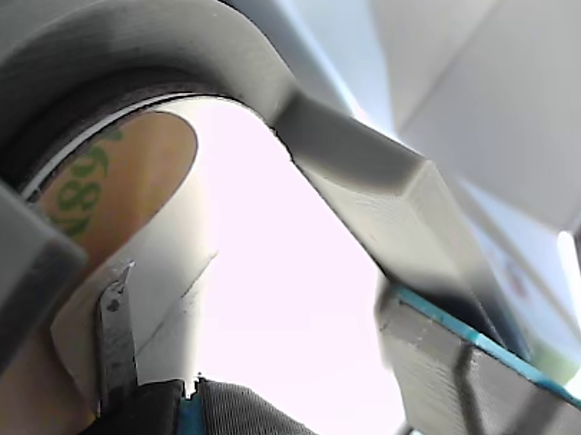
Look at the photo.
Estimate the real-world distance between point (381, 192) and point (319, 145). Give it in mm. Point (381, 192) and point (319, 145) sit about 11 mm from each other.
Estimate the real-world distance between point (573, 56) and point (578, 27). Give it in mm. Point (573, 56) and point (578, 27) sit about 13 mm from each other.
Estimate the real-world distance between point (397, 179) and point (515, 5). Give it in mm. Point (397, 179) and point (515, 5) sit about 256 mm from each other.
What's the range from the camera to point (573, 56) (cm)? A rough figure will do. Point (573, 56) is at a depth of 34 cm.
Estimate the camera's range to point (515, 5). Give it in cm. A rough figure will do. The camera sees point (515, 5) at a depth of 36 cm.
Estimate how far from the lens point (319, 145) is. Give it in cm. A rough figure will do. From where the picture was taken, point (319, 145) is about 13 cm away.
